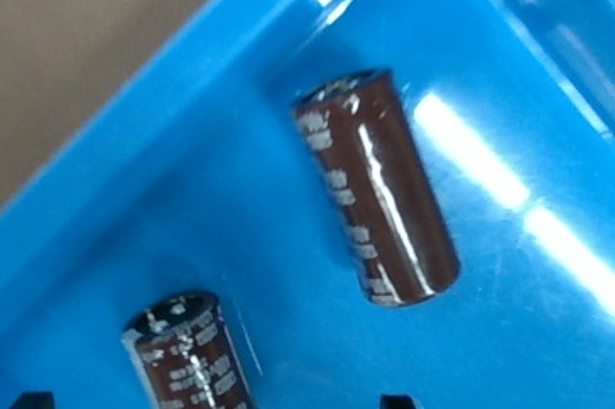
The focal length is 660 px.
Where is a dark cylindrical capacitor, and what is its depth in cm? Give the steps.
Location: (350, 120)
Opposite edges: (339, 205), (424, 173)
Size in the image = sqrt((424 - 339)^2 + (205 - 173)^2) = 91 px
Real size ≈ 2.4 cm
Distance from the camera = focal length * real size / size in the image = 660 * 2.4 / 91 = 17.4 cm
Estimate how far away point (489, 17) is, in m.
0.185
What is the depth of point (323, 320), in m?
0.210
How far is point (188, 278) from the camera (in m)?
0.206
